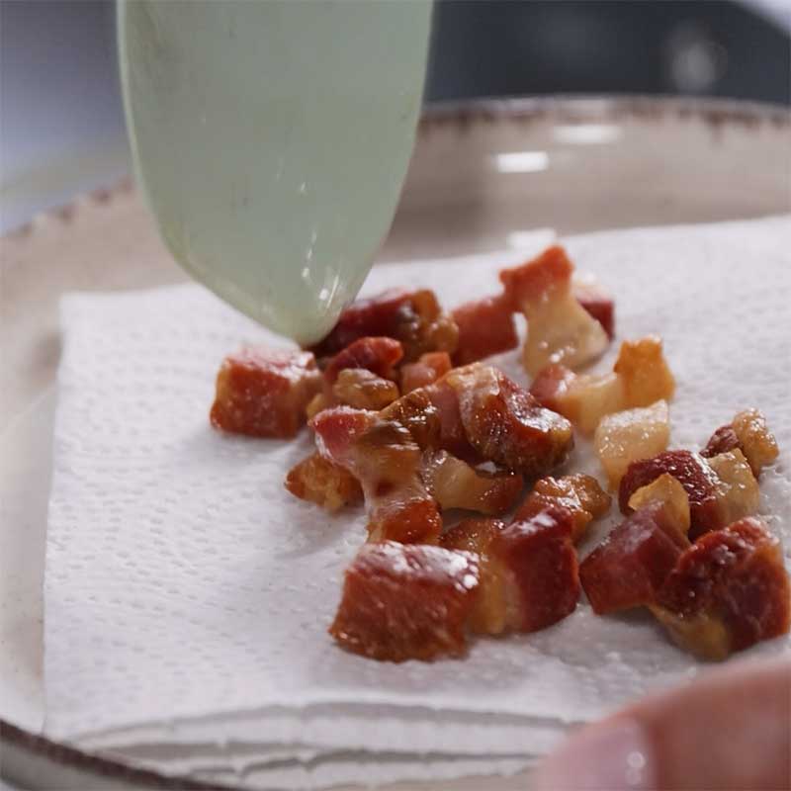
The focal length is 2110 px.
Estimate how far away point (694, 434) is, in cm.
23.6
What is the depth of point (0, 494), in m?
0.25
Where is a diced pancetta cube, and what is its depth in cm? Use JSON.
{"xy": [406, 601], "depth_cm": 20.4}
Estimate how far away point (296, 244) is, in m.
0.23
